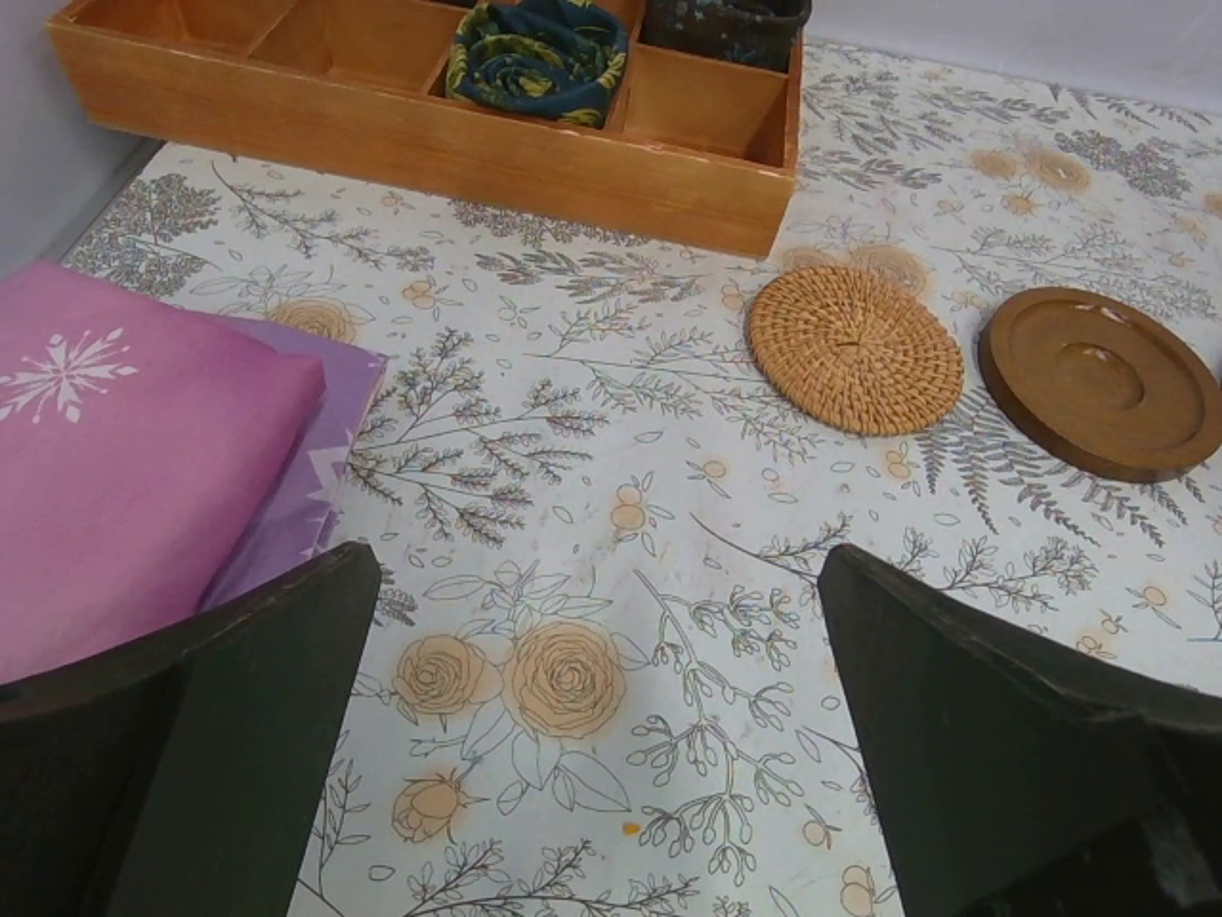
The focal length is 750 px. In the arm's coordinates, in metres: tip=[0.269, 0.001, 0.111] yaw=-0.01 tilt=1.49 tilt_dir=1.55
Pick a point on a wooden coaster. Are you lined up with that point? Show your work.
Wooden coaster: at (1083, 371)
Spot straight below the gripper: (568, 718)
Error right in the image: about 0.234 m
Error up in the image: about 0.164 m
Image right, in the arm's axes = (cos(yaw), sin(yaw)) = (cos(-0.01), sin(-0.01)) = (1.000, -0.010)
Image up, in the arm's axes = (-sin(yaw), cos(yaw)) = (0.010, 1.000)
Move = error right * image right + error up * image up = 0.234 * (1.000, -0.010) + 0.164 * (0.010, 1.000) = (0.236, 0.162) m
Goal = tip + move = (0.269, 0.001) + (0.236, 0.162) = (0.505, 0.163) m
Distance to move = sqrt(0.236^2 + 0.162^2) = 0.286 m
Lined up (within 0.02 m)? 0.286 >= 0.02, so no
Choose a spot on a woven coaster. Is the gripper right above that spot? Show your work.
Woven coaster: at (850, 348)
Spot straight below the gripper: (568, 718)
Error right in the image: about 0.119 m
Error up in the image: about 0.165 m
Image right, in the arm's axes = (cos(yaw), sin(yaw)) = (cos(-0.01), sin(-0.01)) = (1.000, -0.010)
Image up, in the arm's axes = (-sin(yaw), cos(yaw)) = (0.010, 1.000)
Move = error right * image right + error up * image up = 0.119 * (1.000, -0.010) + 0.165 * (0.010, 1.000) = (0.121, 0.164) m
Goal = tip + move = (0.269, 0.001) + (0.121, 0.164) = (0.390, 0.165) m
Distance to move = sqrt(0.121^2 + 0.164^2) = 0.204 m
Lined up (within 0.02 m)? 0.204 >= 0.02, so no
